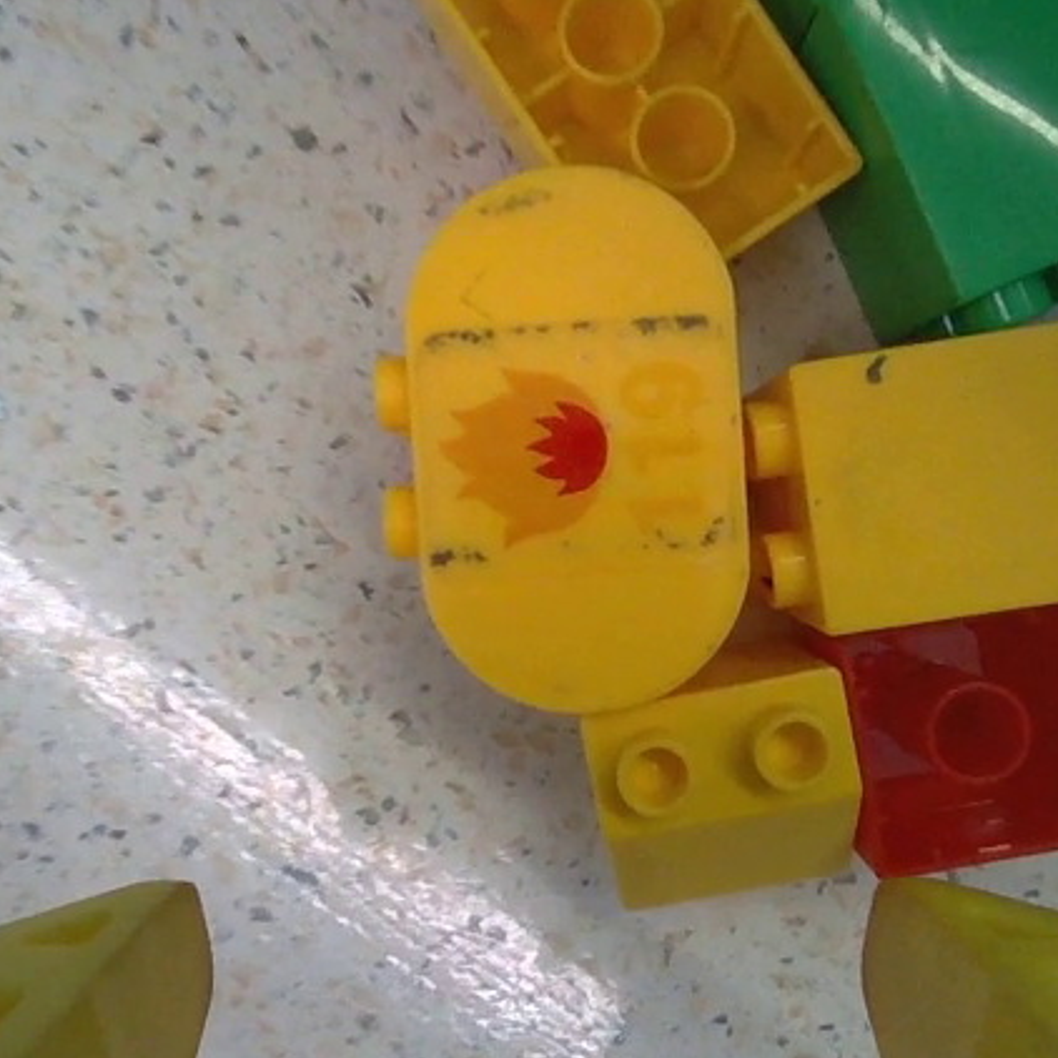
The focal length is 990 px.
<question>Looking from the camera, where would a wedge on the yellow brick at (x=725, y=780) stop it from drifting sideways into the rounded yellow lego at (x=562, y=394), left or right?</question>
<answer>left</answer>
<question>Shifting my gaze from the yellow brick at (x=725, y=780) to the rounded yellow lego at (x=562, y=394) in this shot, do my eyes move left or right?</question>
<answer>left</answer>
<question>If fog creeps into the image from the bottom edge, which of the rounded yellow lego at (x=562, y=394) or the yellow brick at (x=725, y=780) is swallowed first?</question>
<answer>the yellow brick</answer>
